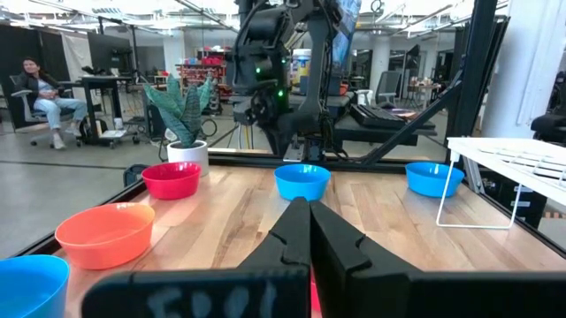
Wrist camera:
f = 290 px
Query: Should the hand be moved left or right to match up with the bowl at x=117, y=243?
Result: left
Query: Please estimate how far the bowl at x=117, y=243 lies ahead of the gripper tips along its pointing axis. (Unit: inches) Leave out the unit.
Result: 6.7
